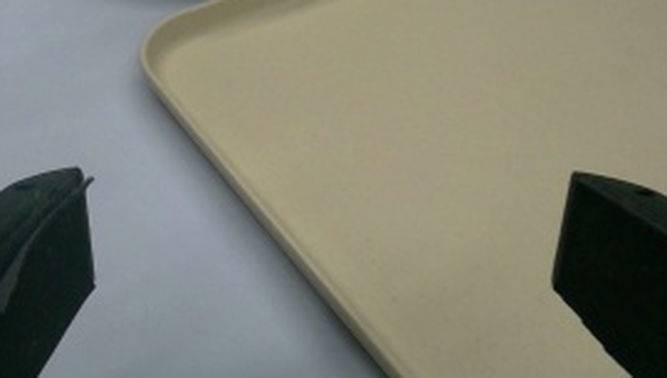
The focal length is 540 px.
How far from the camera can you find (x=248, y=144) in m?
0.208

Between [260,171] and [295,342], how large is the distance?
0.220 ft

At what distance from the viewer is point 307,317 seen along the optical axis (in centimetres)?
16.6

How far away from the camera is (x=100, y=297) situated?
16.4 cm

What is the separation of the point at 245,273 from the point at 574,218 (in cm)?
10.7

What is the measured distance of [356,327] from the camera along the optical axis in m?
0.156

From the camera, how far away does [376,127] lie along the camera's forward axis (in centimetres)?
22.2

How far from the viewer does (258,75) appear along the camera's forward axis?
0.235 m

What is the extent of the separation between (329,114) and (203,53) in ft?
0.224

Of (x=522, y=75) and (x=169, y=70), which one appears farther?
(x=522, y=75)

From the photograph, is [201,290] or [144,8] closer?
[201,290]

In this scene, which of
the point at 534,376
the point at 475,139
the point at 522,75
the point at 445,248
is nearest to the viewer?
the point at 534,376

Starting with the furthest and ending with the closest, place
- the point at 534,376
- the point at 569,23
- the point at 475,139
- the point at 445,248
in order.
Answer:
the point at 569,23 > the point at 475,139 > the point at 445,248 > the point at 534,376

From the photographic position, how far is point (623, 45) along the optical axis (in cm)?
27.7

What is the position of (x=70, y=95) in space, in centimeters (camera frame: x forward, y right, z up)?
(21.9, -11.4, 4.1)

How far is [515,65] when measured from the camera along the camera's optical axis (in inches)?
10.19

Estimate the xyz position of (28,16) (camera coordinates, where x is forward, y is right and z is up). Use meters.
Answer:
(0.251, -0.154, 0.087)

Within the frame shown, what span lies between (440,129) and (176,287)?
123mm

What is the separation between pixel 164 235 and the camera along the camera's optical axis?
179 mm

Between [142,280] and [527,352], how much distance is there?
0.120 meters

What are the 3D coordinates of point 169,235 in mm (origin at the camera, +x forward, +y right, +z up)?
(180, -57, -16)

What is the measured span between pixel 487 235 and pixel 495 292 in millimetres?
22

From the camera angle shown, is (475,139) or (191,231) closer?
(191,231)
